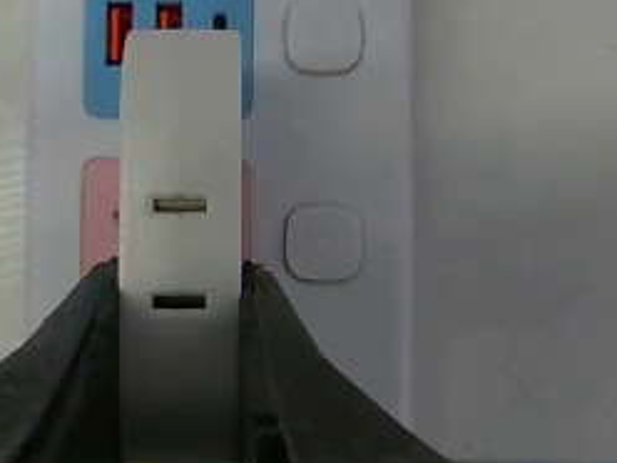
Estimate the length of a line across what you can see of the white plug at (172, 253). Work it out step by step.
Physical span ≈ 1.5 cm
Opposite edges: (120, 253), (240, 253)
Apparent span = 240 - 120 = 120 px
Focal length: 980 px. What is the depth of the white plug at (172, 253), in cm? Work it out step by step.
Depth = focal length · physical span / apparent span = 980 · 1.5 / 120 = 12.2 cm
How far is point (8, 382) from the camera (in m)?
0.10
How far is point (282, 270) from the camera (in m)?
0.20
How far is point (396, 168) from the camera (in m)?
0.20
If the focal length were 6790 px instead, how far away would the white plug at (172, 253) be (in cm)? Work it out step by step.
Depth = focal length · physical span / apparent span = 6790 · 1.5 / 120 = 84.9 cm
